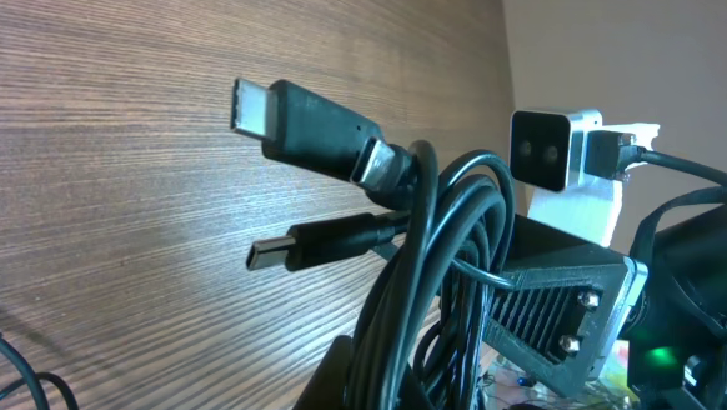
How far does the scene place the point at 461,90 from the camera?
0.654 m

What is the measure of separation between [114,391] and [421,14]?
1.807 ft

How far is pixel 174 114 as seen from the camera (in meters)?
0.277

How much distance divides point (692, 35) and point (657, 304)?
70.5 cm

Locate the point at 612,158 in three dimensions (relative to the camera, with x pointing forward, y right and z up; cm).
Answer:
(19.8, 12.4, 2.3)

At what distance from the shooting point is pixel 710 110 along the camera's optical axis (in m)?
0.704

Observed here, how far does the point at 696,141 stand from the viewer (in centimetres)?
72.2

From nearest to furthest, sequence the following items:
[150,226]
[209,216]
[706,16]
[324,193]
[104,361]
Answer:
[104,361] < [150,226] < [209,216] < [324,193] < [706,16]

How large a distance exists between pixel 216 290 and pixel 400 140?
293mm

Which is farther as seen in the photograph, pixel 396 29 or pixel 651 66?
pixel 651 66

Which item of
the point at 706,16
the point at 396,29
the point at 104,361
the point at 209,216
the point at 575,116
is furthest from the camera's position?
the point at 706,16

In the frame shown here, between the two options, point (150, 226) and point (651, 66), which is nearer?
point (150, 226)

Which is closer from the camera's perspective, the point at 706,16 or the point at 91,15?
the point at 91,15

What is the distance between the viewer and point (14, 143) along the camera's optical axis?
208 millimetres

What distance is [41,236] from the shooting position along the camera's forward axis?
0.214m

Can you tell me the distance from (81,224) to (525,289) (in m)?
0.237

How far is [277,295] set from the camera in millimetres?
334

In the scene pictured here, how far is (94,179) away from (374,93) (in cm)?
30.5

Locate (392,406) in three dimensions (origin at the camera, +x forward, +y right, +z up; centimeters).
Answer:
(6.1, 0.5, -3.1)

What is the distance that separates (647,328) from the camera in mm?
246

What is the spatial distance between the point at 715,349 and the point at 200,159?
0.348m

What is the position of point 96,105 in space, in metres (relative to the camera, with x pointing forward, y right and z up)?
(0.239, -0.157, 0.058)

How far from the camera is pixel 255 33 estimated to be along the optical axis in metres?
0.336
